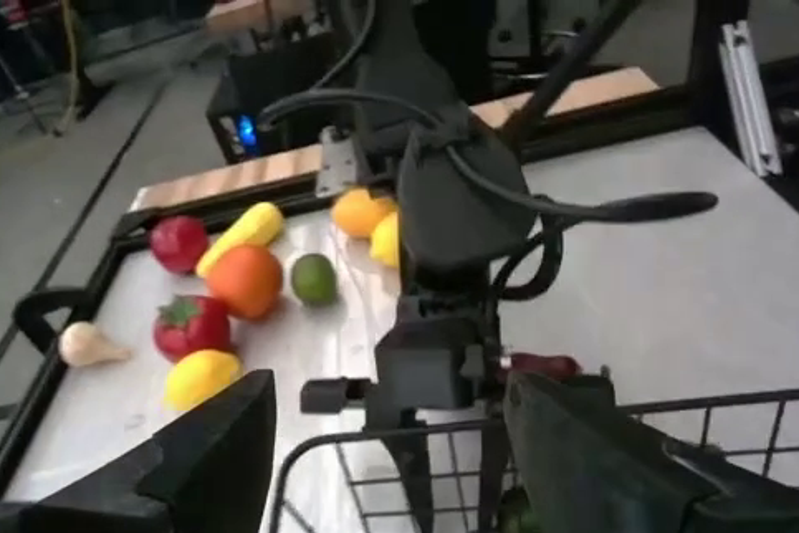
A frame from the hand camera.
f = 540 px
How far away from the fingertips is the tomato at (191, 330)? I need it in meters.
Roughly 0.401 metres.

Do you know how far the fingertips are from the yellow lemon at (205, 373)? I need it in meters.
It measures 0.371 metres.

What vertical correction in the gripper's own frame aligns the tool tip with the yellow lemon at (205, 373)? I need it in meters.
Move 0.156 metres down.

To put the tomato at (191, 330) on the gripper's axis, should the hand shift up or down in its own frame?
Move down.

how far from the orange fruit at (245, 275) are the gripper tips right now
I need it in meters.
Something like 0.426 metres.

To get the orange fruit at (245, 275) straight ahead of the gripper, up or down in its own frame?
The gripper should go down.

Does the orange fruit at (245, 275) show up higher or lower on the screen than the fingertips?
In the image, the orange fruit at (245, 275) appears higher than the fingertips.

